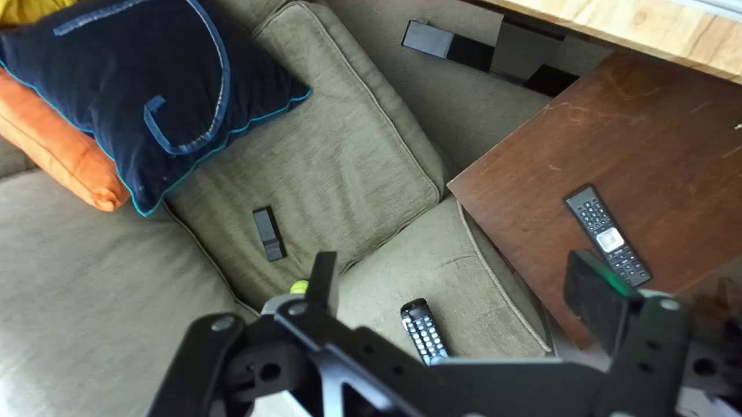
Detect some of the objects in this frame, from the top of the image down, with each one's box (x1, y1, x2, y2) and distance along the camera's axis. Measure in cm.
dark blue pillow: [0, 0, 311, 215], 77.4 cm
gray fabric sofa: [0, 0, 549, 416], 80.7 cm
light wooden desk: [467, 0, 742, 83], 48.4 cm
orange pillow: [0, 69, 130, 211], 79.8 cm
black remote control: [565, 185, 652, 287], 72.7 cm
small black plastic device: [253, 206, 286, 261], 103.1 cm
black remote control: [401, 298, 449, 365], 67.5 cm

